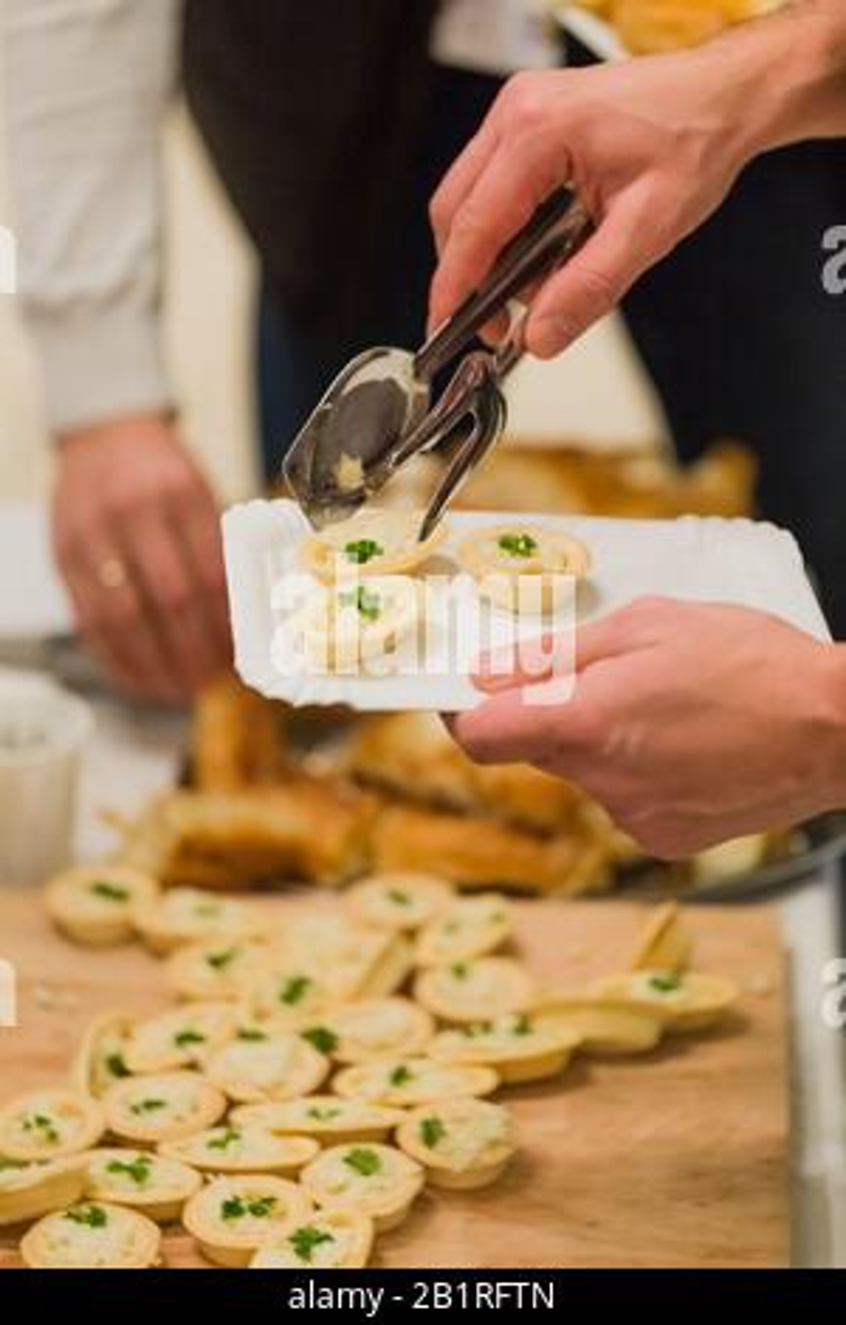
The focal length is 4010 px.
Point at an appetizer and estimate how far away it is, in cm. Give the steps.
Position in the image: (322, 1120)
Endpoints: (232, 1114), (401, 1120)
Size in pixels = √((401 - 232)² + (1120 - 1114)²) = 169 px
Real size ≈ 5.8 cm
Depth = focal length · real size / size in pixels = 4010 · 5.8 / 169 = 137.6 cm
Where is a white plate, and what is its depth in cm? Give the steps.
Position in the image: (449, 655)
Endpoints: (235, 621), (799, 565)
Size in pixels = √((799 - 235)² + (621 - 565)²) = 567 px
Real size ≈ 17.3 cm
Depth = focal length · real size / size in pixels = 4010 · 17.3 / 567 = 122.4 cm
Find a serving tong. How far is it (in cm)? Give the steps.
Position in the image: (404, 387)
Endpoints: (308, 517), (587, 218)
Size in pixels = √((587 - 308)² + (517 - 218)²) = 409 px
Real size ≈ 12.2 cm
Depth = focal length · real size / size in pixels = 4010 · 12.2 / 409 = 119.6 cm
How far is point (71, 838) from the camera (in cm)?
165.5
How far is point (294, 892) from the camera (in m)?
1.612
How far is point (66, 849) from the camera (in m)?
1.650
